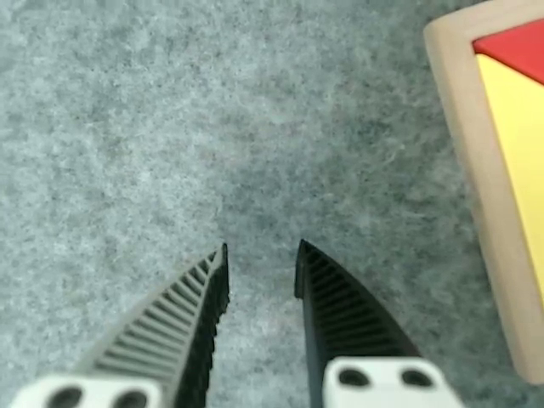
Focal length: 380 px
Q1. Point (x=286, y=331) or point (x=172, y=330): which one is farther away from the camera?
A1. The farther one is point (x=286, y=331).

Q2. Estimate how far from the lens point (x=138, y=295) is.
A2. About 12.8 centimetres.

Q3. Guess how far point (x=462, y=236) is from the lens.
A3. 12.1 centimetres.

